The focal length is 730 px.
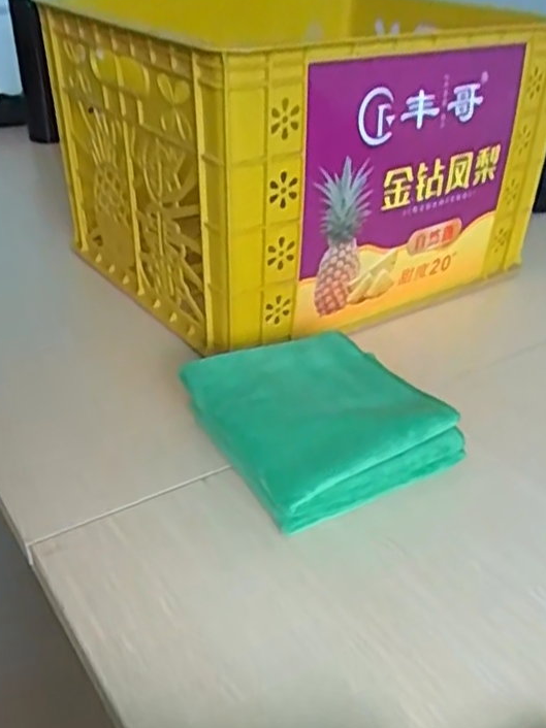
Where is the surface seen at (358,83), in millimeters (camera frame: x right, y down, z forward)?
(77, -253, 665)

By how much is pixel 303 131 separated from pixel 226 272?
144mm

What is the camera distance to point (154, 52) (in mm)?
663

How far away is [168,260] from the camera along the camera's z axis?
748 mm

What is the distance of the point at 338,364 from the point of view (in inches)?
24.19

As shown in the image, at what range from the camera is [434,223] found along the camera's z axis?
2.628 ft

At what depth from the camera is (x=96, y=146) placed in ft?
2.801

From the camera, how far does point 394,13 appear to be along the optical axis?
3.539 feet

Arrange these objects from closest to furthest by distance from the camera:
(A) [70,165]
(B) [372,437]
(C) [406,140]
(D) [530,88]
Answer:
(B) [372,437], (C) [406,140], (D) [530,88], (A) [70,165]

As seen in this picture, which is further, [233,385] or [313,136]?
[313,136]

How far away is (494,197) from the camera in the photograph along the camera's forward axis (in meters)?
0.864

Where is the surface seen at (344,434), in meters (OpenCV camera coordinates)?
(0.053, 0.053, 0.539)

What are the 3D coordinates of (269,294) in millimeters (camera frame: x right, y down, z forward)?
(-3, -66, 698)

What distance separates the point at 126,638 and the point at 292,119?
0.442m

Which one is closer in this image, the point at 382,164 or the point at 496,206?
the point at 382,164

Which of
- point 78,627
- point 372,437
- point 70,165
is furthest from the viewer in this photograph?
point 70,165

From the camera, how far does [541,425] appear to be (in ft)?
2.387

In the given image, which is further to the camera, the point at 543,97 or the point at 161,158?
the point at 543,97

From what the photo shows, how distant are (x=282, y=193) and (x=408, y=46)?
189mm

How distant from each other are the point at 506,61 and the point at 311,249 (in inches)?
11.98

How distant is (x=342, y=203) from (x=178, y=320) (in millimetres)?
221

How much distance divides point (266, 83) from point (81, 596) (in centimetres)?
42.2

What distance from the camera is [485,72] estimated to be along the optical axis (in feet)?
2.509
